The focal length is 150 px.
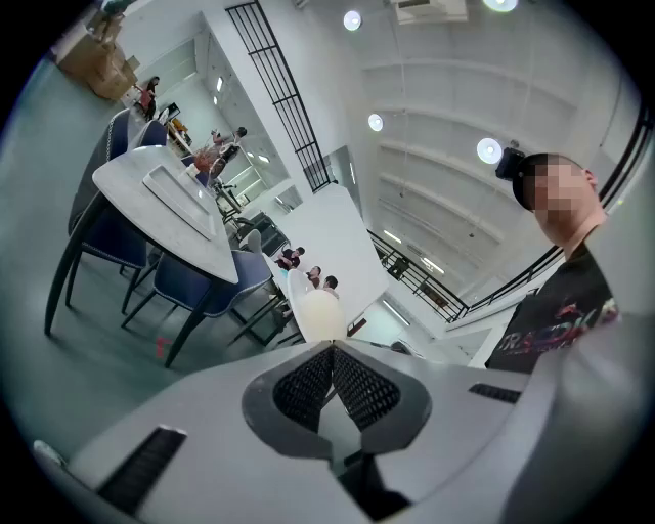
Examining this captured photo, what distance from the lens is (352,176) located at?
19.368 ft

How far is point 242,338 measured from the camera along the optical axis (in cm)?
148.3

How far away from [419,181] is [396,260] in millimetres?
3118

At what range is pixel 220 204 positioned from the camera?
2.833 metres

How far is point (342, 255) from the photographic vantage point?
3389 mm

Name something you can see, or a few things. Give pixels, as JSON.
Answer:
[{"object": "plate", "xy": [319, 315]}]

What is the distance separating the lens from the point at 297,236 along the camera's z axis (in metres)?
3.967

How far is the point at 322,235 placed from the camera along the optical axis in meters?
3.787

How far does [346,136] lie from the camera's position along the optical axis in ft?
14.413

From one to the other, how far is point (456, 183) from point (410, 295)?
3848mm

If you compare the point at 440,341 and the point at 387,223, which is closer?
the point at 440,341

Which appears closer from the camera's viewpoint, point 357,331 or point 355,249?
point 355,249

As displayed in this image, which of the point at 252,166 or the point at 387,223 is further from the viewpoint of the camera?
the point at 387,223

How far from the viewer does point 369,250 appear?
331.4cm

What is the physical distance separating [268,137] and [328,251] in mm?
3515

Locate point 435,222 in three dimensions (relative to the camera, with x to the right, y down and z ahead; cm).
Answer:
(407.7, -159.8, 519.8)

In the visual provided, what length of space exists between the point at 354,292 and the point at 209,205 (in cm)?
263.2

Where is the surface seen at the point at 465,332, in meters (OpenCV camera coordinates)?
(2.531, 1.278, 2.207)
